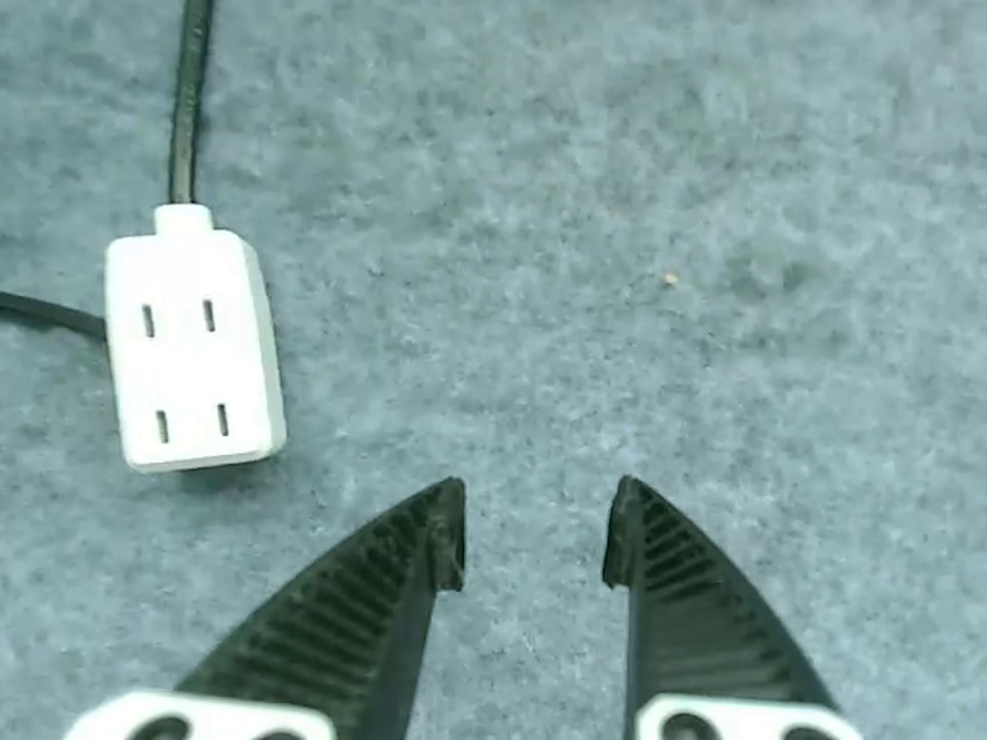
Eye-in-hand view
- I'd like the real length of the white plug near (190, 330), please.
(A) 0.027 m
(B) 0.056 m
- B
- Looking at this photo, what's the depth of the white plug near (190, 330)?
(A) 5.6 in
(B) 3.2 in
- A
